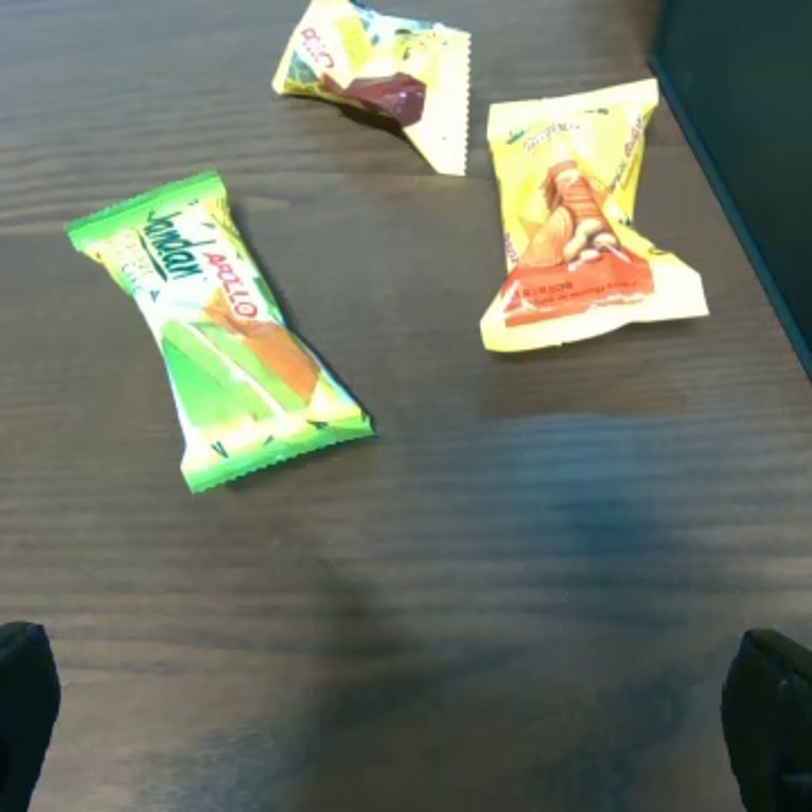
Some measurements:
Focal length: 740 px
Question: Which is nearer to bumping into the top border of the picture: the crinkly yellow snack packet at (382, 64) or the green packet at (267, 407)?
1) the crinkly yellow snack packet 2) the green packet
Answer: 1) the crinkly yellow snack packet

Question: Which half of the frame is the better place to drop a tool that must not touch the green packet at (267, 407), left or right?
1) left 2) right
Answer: 2) right

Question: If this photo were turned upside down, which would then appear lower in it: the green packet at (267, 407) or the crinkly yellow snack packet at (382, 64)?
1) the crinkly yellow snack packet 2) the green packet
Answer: 1) the crinkly yellow snack packet

